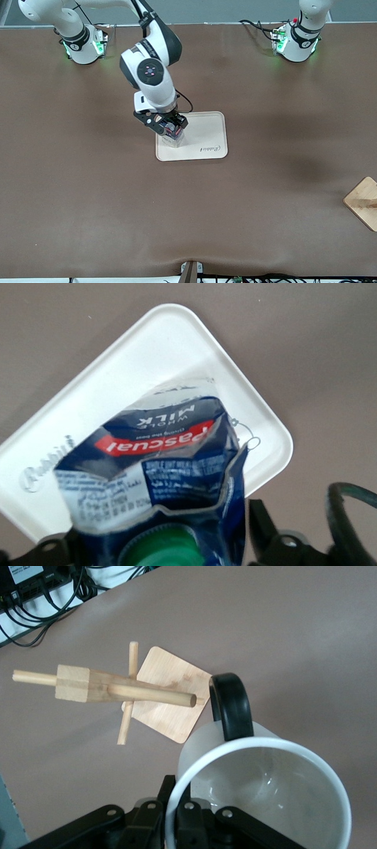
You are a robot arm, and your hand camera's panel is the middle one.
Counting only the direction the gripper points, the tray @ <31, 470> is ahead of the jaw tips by 13.2 cm.
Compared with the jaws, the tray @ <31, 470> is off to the left.
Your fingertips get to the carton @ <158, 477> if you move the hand 0.3 cm to the left, 4.1 cm up and 5.8 cm back.
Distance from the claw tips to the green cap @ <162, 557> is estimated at 6.6 cm.
